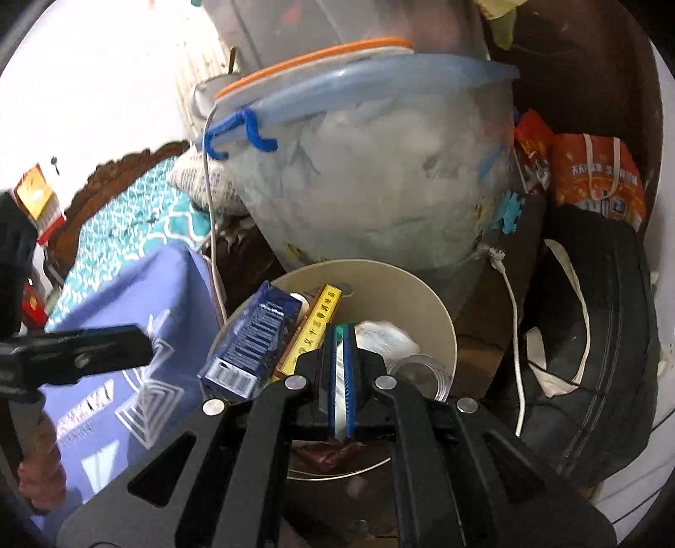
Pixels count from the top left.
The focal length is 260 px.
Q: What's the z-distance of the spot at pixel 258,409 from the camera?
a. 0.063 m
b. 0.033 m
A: a
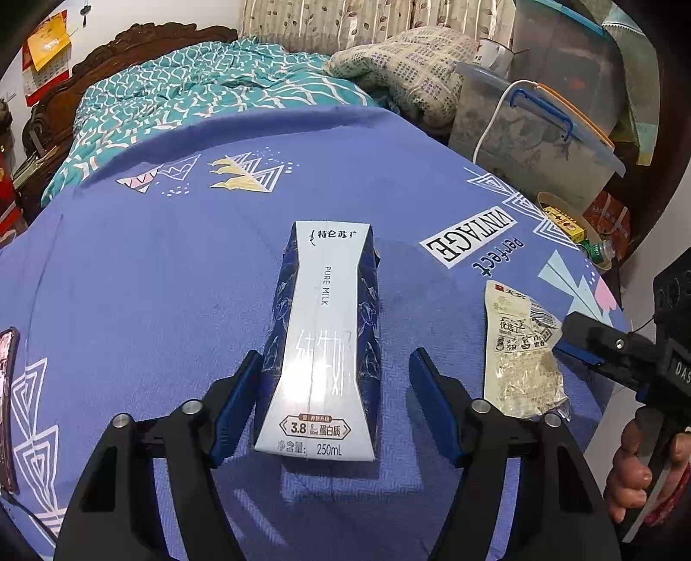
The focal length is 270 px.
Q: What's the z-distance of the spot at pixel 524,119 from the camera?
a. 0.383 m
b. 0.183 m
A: a
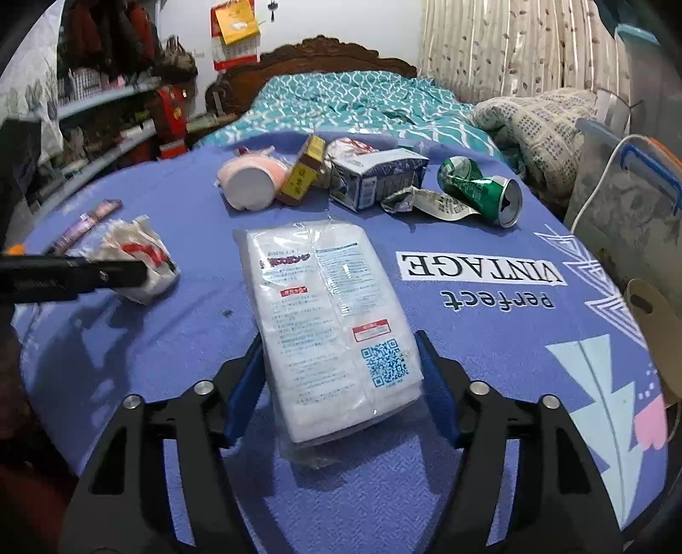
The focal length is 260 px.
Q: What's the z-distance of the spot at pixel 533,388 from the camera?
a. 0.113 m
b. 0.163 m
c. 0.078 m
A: a
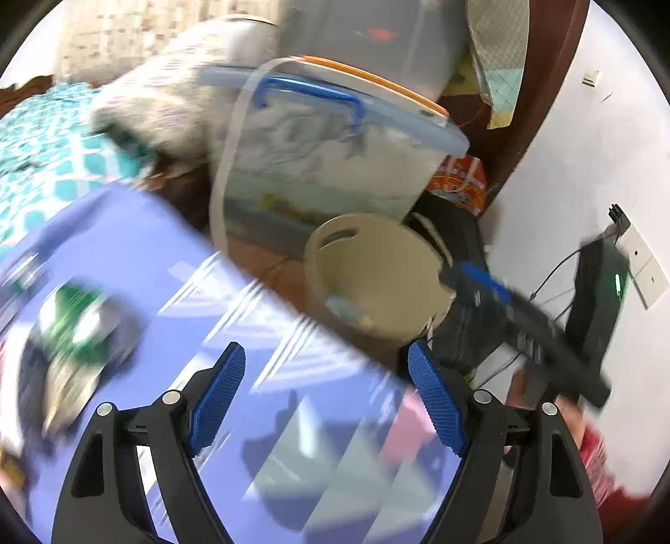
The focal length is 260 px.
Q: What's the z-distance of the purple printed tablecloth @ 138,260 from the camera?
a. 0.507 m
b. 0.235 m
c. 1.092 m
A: b
